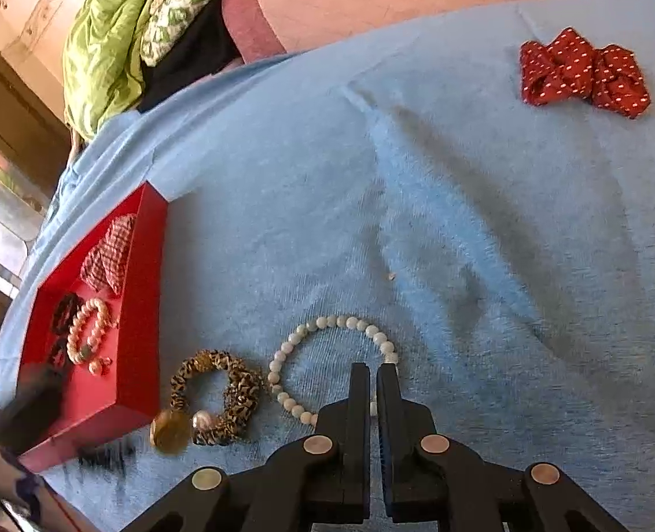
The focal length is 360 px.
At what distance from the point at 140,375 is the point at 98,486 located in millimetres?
107

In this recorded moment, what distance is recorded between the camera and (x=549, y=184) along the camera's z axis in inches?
6.10

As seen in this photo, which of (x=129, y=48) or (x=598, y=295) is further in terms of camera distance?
(x=129, y=48)

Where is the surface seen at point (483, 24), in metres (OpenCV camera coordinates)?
(0.156, -0.262, 0.287)

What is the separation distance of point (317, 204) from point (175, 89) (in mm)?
548

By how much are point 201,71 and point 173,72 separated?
0.210ft

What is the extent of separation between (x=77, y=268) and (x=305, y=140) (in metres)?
0.323

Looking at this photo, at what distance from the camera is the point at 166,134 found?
0.486 metres

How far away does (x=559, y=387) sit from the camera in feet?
0.345

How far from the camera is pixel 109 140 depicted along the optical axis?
59.6 centimetres

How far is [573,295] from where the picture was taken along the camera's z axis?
0.401 feet

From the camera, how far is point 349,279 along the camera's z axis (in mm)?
184

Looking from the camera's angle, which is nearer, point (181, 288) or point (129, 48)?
point (181, 288)

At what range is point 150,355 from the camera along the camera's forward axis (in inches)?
8.56

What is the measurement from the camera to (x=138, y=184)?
17.17 inches

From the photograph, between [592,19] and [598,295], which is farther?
[592,19]

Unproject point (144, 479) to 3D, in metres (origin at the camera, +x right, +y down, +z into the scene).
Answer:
(-0.119, 0.130, 0.171)

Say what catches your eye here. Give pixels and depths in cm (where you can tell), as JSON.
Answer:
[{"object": "blue cloth", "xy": [489, 241], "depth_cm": 15.5}, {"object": "leopard scrunchie", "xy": [223, 391], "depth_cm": 18.2}, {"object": "red dotted scrunchie", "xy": [584, 73], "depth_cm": 14.7}, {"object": "white bead bracelet", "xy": [332, 328]}]
